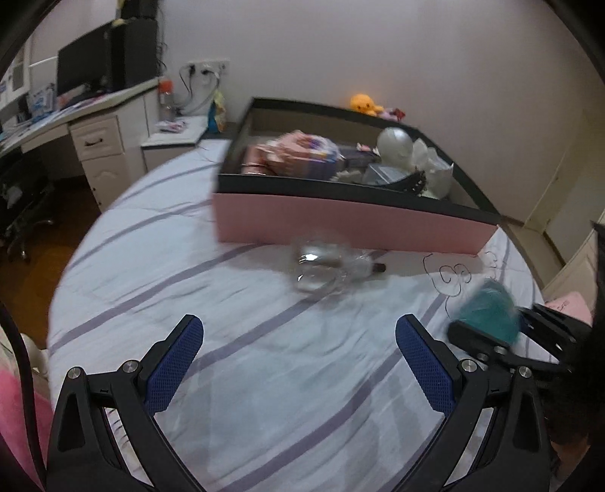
- From the camera's point of view, which is nearer: the spot at pixel (249, 284) or the spot at pixel (355, 431)?
= spot at pixel (355, 431)
- How far do you reckon the spot at pixel (312, 172) is from the spot at pixel (309, 167)? Use centimeters. Digits only.
= 0.4
- How far does the camera sit from the spot at pixel (309, 167)? Use centimeters. Digits only.
= 14.4
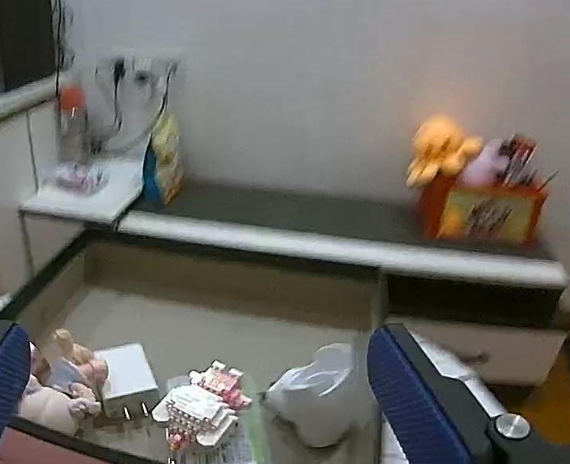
- From the camera's point of view, which is nearer: the spot at pixel (455, 302) or the spot at pixel (153, 114)?
= spot at pixel (455, 302)
- How far do you reckon the spot at pixel (60, 153) is from the spot at pixel (568, 365)? Use centimeters. Digits only.
= 172.2
- How far does the camera sit from the spot at pixel (452, 333)? Use centimeters. Digits only.
= 113.5
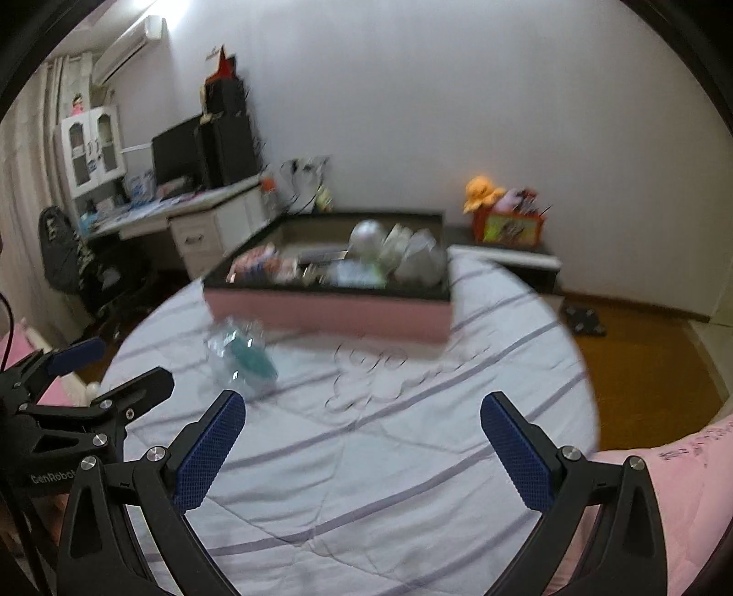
- From the camera's point of view, which is nearer: the spot at pixel (499, 232) or the spot at pixel (302, 416)?
= spot at pixel (302, 416)
- How far do you reckon the spot at pixel (203, 284) is from the spot at pixel (230, 108)? Use centimeters. Digits only.
= 123.1
- How far does the camera sit from the spot at pixel (408, 263)? Use centimeters. Digits only.
= 30.4
